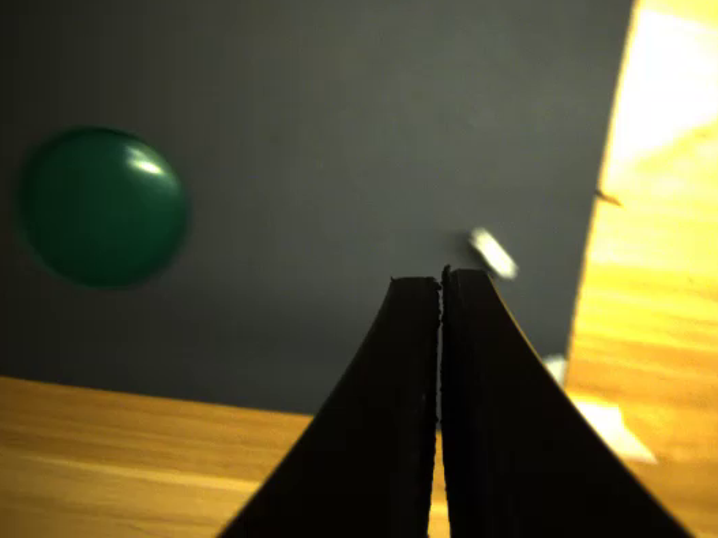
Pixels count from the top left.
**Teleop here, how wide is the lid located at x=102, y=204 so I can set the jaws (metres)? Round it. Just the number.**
0.06

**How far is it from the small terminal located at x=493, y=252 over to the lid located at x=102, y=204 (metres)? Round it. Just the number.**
0.17

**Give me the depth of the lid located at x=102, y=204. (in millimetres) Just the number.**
344

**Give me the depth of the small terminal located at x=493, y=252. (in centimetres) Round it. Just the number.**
36

